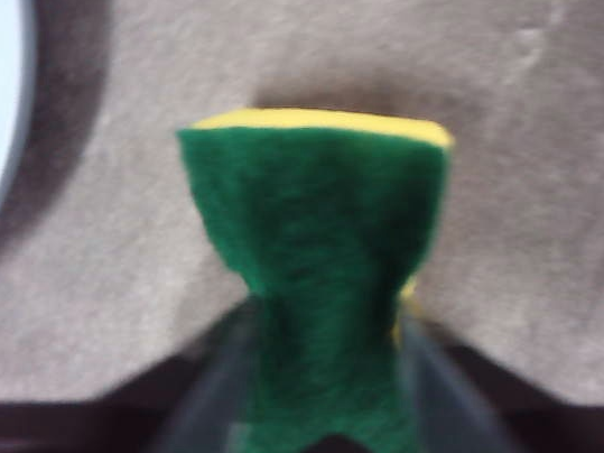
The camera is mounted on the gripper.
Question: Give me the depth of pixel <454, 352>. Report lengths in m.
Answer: 0.098

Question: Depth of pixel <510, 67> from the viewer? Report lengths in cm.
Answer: 14.4

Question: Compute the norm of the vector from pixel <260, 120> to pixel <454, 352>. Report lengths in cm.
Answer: 7.9

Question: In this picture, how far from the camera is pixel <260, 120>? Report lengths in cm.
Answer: 13.9

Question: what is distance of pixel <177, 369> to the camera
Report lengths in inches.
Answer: 3.6

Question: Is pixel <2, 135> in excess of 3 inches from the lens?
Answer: yep

